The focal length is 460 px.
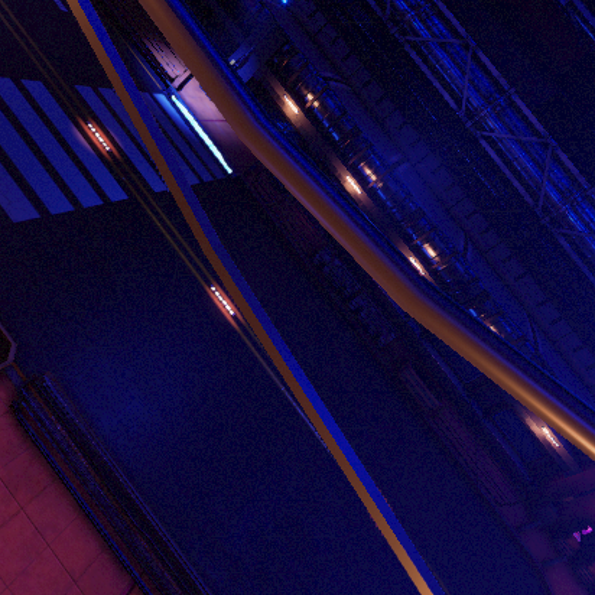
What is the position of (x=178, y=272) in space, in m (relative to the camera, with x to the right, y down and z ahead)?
(-3.55, -0.83, 13.73)

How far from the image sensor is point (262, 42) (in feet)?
68.9

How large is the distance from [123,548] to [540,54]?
32.5 meters

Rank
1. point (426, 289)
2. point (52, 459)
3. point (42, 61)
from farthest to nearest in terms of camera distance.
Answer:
point (42, 61) → point (52, 459) → point (426, 289)

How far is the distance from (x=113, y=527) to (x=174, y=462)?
7.25 feet

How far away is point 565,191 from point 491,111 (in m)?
4.56

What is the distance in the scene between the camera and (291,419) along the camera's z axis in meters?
14.2

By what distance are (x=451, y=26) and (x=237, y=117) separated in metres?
22.7

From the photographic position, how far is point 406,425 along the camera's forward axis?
64.4ft

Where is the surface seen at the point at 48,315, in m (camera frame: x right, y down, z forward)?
(-5.25, 0.32, 9.85)

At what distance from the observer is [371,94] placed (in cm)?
2038

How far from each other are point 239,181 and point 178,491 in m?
13.3

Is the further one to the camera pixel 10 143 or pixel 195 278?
pixel 195 278

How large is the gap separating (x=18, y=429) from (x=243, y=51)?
64.6ft

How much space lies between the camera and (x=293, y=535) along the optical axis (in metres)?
12.1

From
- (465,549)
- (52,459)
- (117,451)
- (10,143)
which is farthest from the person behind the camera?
(465,549)

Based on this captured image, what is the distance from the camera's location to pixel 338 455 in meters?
1.15

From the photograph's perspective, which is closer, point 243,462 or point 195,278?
point 243,462

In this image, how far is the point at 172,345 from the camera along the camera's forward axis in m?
12.1

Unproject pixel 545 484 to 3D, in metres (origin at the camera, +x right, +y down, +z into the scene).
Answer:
(12.12, 8.92, 24.30)

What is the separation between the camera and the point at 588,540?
23.8 m

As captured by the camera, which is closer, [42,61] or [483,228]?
[42,61]

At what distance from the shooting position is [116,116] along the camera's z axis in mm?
15440
